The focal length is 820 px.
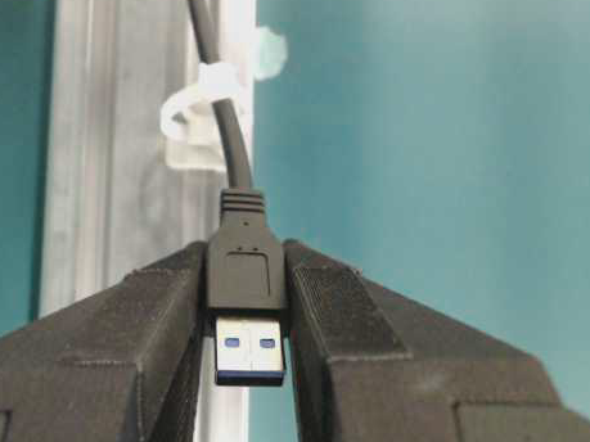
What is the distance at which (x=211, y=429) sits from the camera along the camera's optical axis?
0.238m

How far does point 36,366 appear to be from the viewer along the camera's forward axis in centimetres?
8.6

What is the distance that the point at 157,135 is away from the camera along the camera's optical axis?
252mm

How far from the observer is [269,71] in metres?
0.274

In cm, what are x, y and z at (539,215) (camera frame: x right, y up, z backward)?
(8.1, 0.2, -27.4)

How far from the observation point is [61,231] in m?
0.241

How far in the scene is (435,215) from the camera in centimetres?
27.1

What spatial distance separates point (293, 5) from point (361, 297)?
184 mm

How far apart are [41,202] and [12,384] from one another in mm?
186

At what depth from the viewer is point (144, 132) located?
0.825ft

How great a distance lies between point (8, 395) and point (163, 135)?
0.579ft

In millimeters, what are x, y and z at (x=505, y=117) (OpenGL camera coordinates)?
(71, 35, -279)

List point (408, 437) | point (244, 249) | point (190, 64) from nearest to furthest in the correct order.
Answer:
point (408, 437), point (244, 249), point (190, 64)

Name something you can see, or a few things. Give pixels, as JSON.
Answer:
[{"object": "USB cable", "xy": [247, 270]}]

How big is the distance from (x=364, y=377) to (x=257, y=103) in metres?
0.196

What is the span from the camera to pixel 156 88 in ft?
0.836

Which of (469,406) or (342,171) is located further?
(342,171)

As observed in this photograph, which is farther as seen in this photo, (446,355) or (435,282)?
(435,282)
